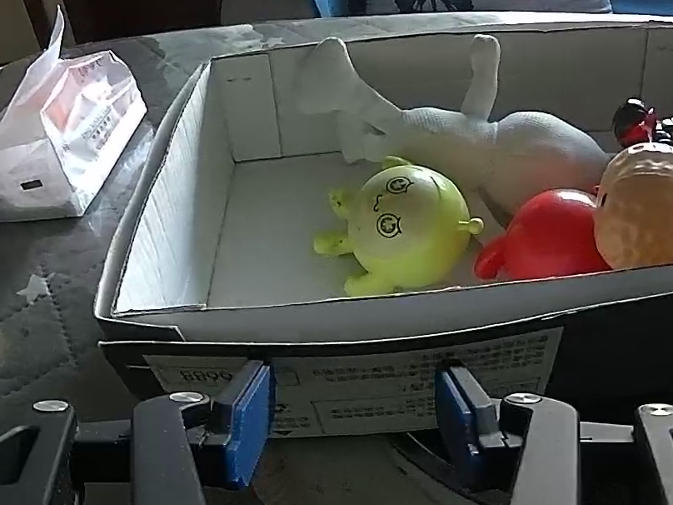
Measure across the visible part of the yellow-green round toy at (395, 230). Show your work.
Real size ~ 4.8 cm
Edge pixels: (355, 259), (457, 187)
Apparent size = sqrt((457 - 355)**2 + (259 - 187)**2) = 125 px
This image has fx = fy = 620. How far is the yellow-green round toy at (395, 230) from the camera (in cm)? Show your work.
Depth = focal length * real size / apparent size = 620 * 4.8 / 125 = 23.8 cm
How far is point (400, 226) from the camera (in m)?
0.231
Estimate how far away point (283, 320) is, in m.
0.166
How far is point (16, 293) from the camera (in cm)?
29.6
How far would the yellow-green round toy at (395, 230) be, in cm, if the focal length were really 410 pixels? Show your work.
Depth = focal length * real size / apparent size = 410 * 4.8 / 125 = 15.7 cm
